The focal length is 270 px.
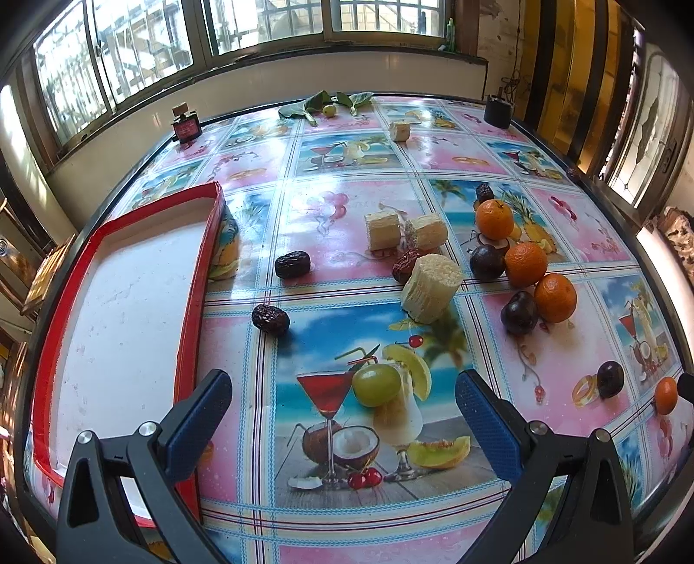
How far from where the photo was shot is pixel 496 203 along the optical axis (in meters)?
0.19

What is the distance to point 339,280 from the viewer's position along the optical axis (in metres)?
0.19

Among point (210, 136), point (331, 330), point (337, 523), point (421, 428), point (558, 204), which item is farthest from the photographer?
point (210, 136)

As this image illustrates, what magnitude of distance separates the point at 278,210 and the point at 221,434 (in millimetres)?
196

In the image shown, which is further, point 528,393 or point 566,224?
point 566,224

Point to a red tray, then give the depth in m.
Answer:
(198,278), 0.165 m

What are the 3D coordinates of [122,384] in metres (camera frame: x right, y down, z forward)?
(-0.169, 0.069, 0.143)

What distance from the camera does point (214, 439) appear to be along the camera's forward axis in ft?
0.42

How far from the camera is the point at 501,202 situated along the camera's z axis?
18.9 centimetres

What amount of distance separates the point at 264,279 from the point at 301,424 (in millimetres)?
109

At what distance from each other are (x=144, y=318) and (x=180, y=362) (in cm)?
9.1

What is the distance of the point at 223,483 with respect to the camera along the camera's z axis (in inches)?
4.44

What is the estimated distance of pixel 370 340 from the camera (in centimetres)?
16.2

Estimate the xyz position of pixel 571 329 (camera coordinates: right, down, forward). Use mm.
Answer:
(177, 28, 152)

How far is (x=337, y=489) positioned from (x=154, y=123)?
1.55m

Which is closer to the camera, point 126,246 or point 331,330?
point 331,330

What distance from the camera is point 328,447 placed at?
126 millimetres

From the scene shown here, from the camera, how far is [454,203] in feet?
0.77
